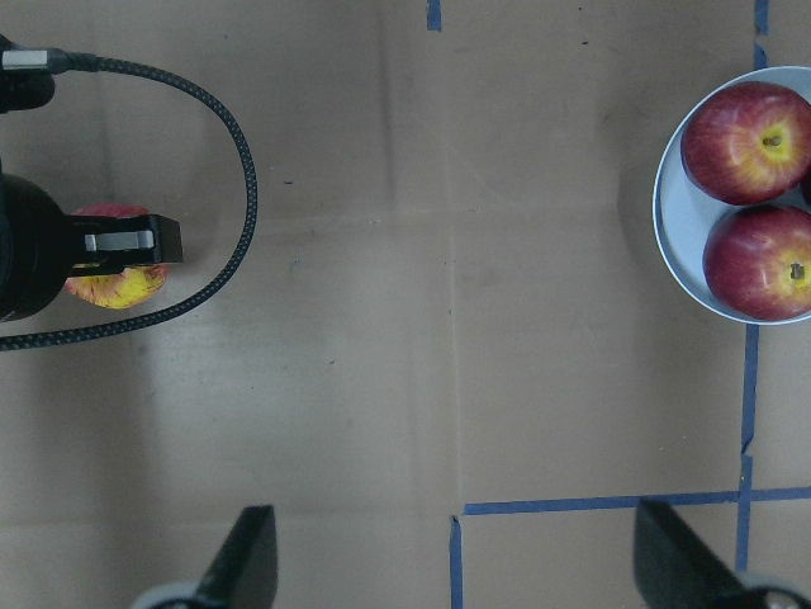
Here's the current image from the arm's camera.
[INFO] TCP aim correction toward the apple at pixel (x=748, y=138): 7.8 in right, 5.5 in up
